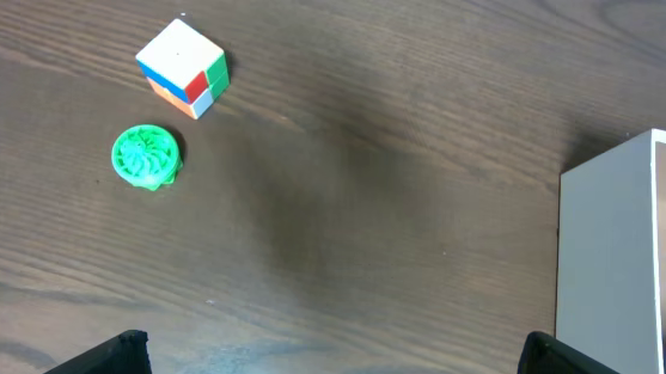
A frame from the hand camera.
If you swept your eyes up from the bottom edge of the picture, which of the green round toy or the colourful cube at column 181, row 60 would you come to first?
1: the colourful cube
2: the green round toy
2
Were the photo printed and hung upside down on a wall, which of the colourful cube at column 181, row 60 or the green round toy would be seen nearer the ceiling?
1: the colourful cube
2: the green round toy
2
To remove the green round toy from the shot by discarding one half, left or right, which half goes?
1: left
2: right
1
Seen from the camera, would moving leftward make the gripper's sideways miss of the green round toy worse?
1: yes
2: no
2
